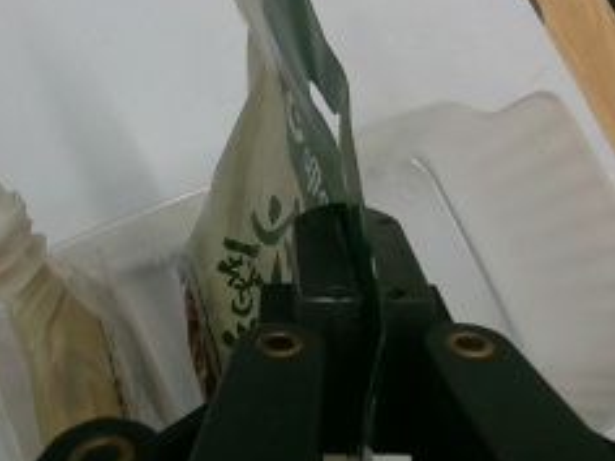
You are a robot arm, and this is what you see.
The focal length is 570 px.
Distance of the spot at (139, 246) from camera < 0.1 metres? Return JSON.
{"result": false}
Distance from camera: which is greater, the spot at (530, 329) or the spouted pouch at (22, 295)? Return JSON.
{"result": "spot at (530, 329)"}
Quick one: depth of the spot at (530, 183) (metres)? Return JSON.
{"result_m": 0.263}
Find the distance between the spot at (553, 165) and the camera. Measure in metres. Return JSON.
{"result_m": 0.250}
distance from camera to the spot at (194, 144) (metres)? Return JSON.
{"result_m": 0.282}
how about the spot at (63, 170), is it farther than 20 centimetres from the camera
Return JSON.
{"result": true}
